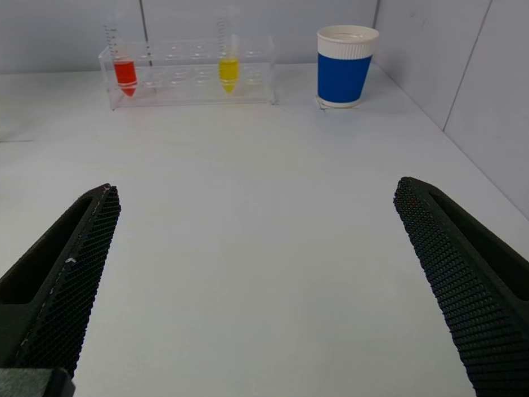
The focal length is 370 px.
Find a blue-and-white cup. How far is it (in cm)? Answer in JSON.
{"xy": [347, 41], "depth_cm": 44.3}
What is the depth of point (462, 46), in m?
0.398
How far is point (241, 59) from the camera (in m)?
0.660
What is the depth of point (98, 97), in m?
0.565
